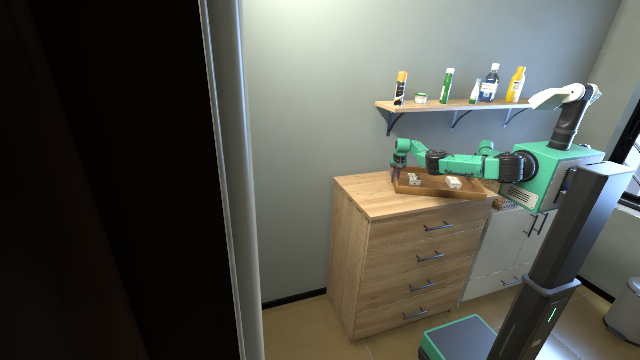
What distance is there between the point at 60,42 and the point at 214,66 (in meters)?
0.040

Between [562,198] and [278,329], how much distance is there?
5.389 feet

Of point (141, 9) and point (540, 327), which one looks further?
point (540, 327)

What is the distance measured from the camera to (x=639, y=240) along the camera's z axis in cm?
195.4

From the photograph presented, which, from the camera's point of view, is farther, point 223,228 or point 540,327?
point 540,327

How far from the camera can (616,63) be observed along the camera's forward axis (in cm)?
196.5

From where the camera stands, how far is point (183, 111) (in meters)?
0.093

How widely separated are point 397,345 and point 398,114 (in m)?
1.408

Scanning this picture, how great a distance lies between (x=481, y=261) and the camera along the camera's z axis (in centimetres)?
184.4

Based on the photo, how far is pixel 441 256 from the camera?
1638 millimetres

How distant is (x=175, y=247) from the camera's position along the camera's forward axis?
11.3cm

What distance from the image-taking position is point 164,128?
94 millimetres

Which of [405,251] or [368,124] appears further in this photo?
[368,124]

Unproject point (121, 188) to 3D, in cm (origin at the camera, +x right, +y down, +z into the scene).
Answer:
(-6.8, 0.3, 9.7)

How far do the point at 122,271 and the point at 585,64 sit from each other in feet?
9.510

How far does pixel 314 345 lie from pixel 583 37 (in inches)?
105.73

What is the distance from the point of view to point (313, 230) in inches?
71.76

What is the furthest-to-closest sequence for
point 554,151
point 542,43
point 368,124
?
point 542,43
point 368,124
point 554,151

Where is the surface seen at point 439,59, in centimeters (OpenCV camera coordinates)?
(67.8, -68.4, 161.5)

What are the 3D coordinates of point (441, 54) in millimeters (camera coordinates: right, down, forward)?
(686, -708, 1606)

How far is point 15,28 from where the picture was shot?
6.5cm

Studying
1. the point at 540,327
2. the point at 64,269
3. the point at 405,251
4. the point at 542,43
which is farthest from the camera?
the point at 542,43
